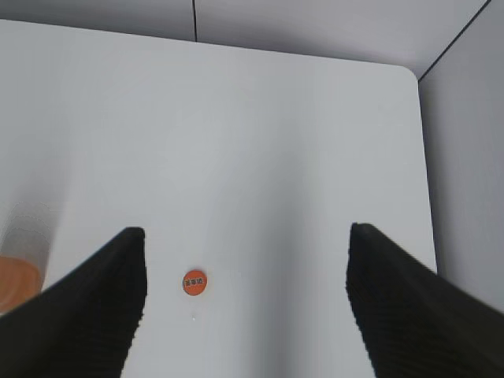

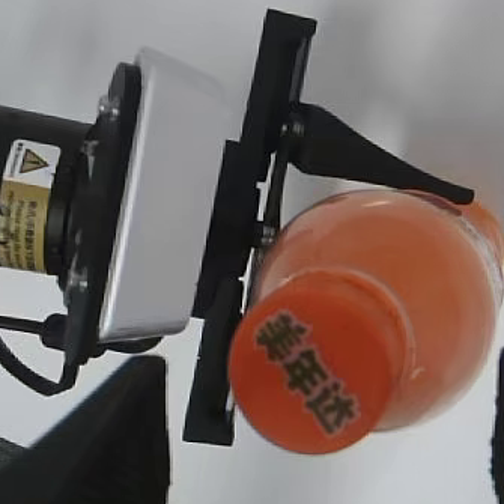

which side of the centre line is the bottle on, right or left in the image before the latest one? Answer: left
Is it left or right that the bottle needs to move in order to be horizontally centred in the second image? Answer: left
